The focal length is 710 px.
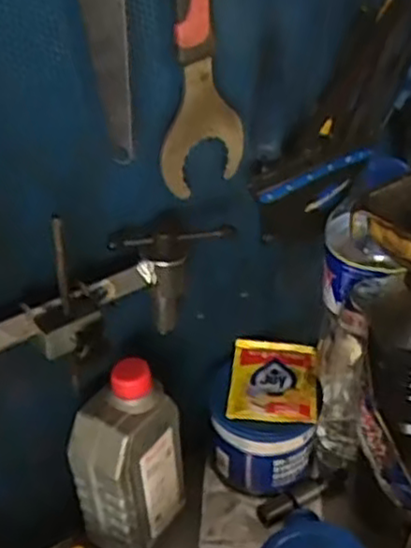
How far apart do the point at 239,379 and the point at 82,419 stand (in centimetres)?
16.5

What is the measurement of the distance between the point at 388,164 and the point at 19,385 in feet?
1.077

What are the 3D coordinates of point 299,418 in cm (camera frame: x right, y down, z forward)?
(8.2, 12.6, 61.5)

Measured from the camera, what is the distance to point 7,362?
0.533 m

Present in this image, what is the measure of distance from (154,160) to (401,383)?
0.806 feet

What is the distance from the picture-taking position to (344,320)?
564mm

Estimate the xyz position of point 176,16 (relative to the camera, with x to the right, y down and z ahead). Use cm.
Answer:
(-1.9, -17.1, 47.0)

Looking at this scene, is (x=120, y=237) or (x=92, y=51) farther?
(x=120, y=237)

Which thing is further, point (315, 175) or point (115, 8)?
point (315, 175)

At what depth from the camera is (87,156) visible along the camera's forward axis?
49.5cm

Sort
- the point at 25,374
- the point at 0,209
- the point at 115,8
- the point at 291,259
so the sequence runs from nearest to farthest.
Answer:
the point at 115,8, the point at 0,209, the point at 25,374, the point at 291,259

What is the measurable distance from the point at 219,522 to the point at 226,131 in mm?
348

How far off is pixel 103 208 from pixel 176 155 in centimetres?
6.6

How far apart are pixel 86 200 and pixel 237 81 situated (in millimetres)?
149

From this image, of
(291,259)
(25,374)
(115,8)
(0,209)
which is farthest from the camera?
(291,259)

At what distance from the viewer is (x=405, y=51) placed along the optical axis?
0.600 meters

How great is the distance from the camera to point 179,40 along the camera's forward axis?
47.7 centimetres

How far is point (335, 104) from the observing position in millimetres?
551

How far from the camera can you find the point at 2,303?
50.0cm

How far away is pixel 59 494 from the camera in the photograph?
0.606 metres

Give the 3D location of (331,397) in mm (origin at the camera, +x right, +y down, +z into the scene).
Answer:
(130, 127, 720)

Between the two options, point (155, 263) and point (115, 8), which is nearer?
point (115, 8)

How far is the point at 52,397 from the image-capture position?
56.9 centimetres
